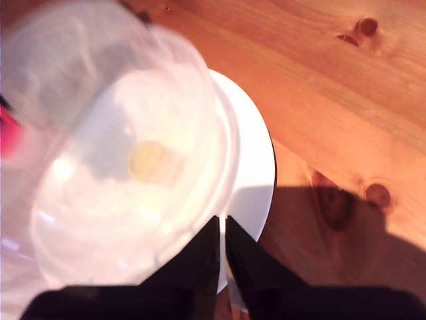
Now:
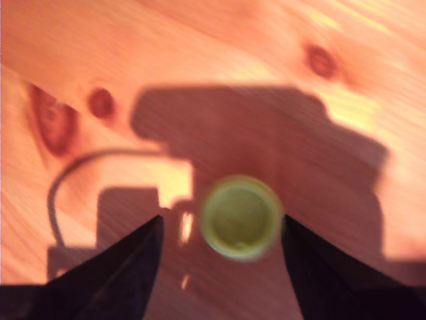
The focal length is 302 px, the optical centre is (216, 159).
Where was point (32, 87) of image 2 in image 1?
[317, 173]
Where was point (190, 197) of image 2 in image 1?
out of view
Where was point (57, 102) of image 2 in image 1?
[339, 189]
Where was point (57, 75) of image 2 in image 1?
[340, 168]
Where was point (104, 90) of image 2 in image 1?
[381, 186]
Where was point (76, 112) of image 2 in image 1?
[354, 199]
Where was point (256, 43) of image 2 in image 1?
out of view
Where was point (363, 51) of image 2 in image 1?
out of view
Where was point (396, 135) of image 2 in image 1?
out of view
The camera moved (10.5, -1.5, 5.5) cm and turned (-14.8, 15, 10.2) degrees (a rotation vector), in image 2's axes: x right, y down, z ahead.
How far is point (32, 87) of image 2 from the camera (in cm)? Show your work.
In image 1: (317, 173)
Lens distortion: small
Corrected for the turn = (317, 173) rotated by (14.8, -15, -10.2) degrees = (230, 84)
Shift in x = 230 − 32 = 198 px
Pixels from centre = 230 − 216 = 14 px
Depth = (focal length × move right − pixels from centre × move ahead) ÷ shift = (302 × 10.5 − 14 × 5.5) ÷ 198 = (3171 − 77) ÷ 198 = 3094 ÷ 198 = 15.6 cm
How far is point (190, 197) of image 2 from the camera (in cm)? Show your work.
In image 1: out of view, so can't triangulate
Estimated depth ≈ 14.7 cm
